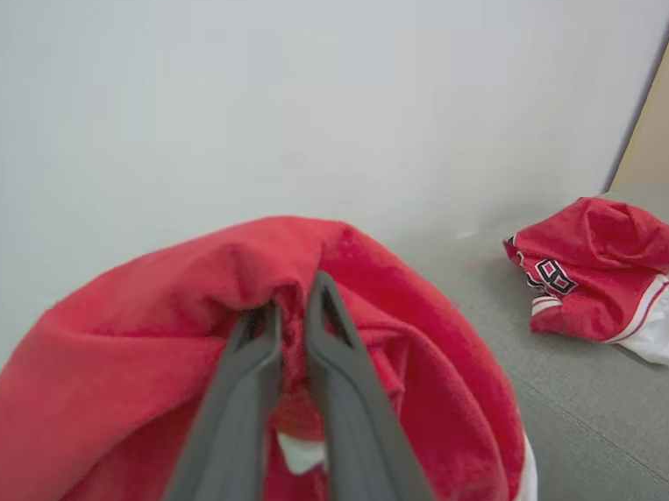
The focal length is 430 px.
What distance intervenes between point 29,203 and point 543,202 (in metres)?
1.359

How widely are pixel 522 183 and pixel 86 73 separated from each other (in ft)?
3.684

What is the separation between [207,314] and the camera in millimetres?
91

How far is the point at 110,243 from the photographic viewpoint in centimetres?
56.5

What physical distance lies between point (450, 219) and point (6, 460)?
1083 mm

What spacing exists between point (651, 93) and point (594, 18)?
43.3 centimetres

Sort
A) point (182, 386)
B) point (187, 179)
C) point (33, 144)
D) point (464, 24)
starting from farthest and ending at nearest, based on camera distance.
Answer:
1. point (464, 24)
2. point (187, 179)
3. point (33, 144)
4. point (182, 386)

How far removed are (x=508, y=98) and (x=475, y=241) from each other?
1.608 ft

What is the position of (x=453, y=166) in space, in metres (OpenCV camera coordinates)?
(0.267, -0.190, 1.007)

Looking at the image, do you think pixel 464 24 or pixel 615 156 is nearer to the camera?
pixel 464 24

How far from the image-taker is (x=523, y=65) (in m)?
0.999

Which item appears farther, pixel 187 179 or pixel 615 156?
pixel 615 156

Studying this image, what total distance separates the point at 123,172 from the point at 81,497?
0.527 meters

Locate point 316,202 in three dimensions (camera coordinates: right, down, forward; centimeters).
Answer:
(-3.3, -8.8, 78.6)

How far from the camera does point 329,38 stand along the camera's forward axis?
2.149 ft

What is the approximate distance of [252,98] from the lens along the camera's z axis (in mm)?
615

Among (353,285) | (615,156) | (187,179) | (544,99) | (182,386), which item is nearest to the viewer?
(182,386)

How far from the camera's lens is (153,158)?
1.825ft

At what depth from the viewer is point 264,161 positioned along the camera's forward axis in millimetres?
674

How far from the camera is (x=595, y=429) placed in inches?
17.02

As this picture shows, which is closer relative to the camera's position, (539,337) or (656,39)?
(539,337)

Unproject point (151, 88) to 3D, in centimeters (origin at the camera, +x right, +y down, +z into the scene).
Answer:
(-23.2, -20.6, 51.7)

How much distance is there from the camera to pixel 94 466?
85 millimetres
